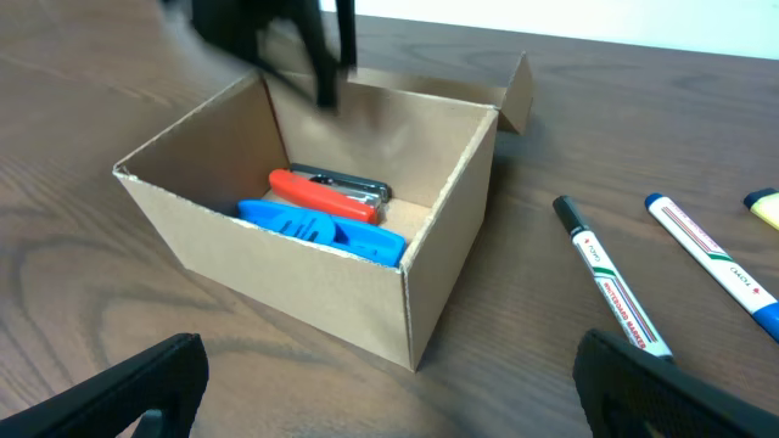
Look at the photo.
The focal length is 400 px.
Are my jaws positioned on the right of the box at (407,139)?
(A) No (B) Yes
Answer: A
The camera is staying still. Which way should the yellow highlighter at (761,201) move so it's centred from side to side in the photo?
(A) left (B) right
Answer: A
